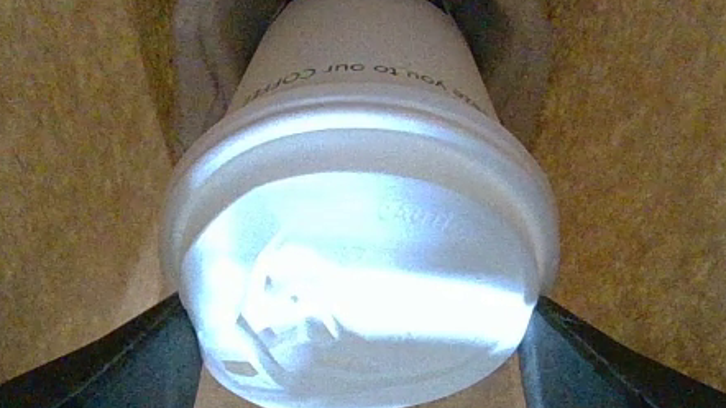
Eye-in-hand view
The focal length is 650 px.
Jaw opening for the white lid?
68 millimeters
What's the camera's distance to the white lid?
107 millimeters
